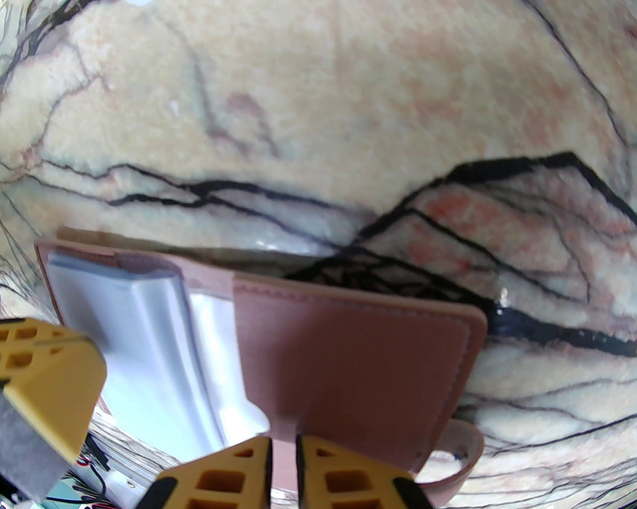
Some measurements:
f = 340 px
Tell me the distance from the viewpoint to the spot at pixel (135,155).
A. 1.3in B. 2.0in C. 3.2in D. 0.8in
C
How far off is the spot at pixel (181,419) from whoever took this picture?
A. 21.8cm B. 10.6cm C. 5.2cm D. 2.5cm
B
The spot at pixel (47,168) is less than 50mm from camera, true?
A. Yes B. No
B
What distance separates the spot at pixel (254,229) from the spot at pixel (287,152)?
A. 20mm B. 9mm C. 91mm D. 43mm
A
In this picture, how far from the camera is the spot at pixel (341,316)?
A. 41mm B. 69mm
B
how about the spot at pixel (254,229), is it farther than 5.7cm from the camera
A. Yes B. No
A
